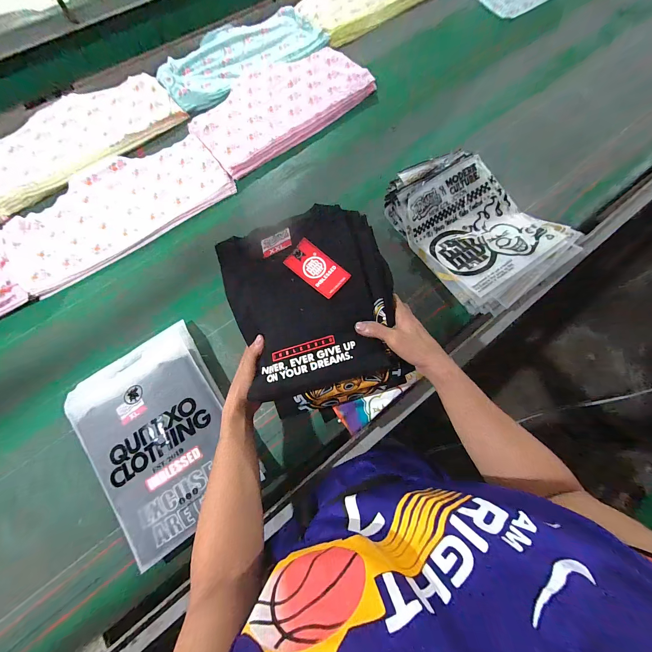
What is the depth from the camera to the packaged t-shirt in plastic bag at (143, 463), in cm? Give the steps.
Opposite edges: (109, 364), (191, 535)
True size parallel to the image plane ≈ 36.2 cm
Size in the image = sqrt((191 - 109)^2 + (535 - 364)^2) = 190 px
Focal length ≈ 280 px
Distance from the camera = focal length * true size / size in the image = 280 * 36.2 / 190 = 53.3 cm
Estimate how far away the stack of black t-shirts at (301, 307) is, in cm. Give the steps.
Opposite edges: (293, 216), (337, 404)
True size parallel to the image plane ≈ 29.6 cm
Size in the image = sqrt((337 - 293)^2 + (404 - 216)^2) = 193 px
Distance from the camera = focal length * true size / size in the image = 280 * 29.6 / 193 = 42.9 cm
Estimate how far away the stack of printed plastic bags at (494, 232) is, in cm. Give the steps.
Opposite edges: (411, 166), (526, 293)
True size parallel to the image plane ≈ 40.4 cm
Size in the image = sqrt((526 - 411)^2 + (293 - 166)^2) = 171 px
Distance from the camera = focal length * true size / size in the image = 280 * 40.4 / 171 = 66.2 cm
